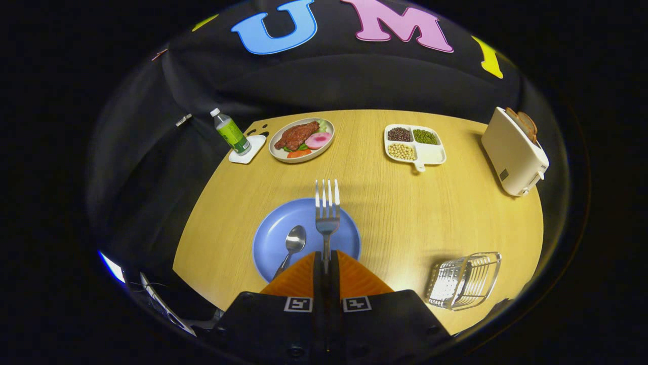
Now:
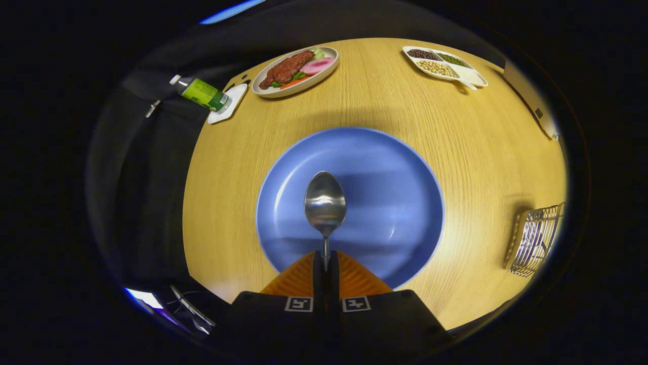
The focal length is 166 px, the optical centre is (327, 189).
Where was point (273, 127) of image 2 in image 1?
[277, 184]
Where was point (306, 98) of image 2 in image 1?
[303, 168]
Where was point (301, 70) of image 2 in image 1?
[306, 142]
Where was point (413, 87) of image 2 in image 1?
[376, 171]
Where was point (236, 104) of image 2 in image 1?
[254, 154]
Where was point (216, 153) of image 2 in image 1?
[231, 188]
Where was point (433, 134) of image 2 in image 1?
[374, 208]
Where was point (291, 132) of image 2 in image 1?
[287, 192]
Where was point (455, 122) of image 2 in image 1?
[395, 200]
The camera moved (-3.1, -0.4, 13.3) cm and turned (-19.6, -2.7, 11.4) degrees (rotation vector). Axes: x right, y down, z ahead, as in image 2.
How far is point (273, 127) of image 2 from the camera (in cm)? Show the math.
Same point in image 1: (277, 184)
Lens distortion: too large to triangulate
Depth by eye ≈ 25.2 cm
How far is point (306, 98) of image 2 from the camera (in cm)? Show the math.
Same point in image 1: (303, 168)
Lens distortion: too large to triangulate
Depth by eye ≈ 24.5 cm
